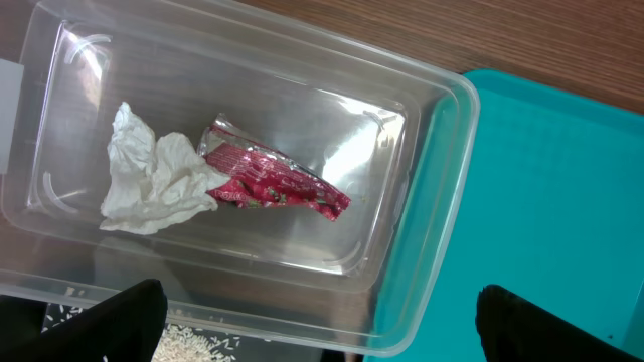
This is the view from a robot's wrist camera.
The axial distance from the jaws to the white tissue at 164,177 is 14.5 cm.
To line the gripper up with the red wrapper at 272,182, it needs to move 4.0 cm to the left.
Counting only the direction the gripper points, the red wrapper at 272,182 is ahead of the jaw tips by 16.2 cm.
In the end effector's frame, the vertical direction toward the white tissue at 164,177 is down.
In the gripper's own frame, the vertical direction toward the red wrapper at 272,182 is down.
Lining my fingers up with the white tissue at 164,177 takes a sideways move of 11.6 cm to the left.
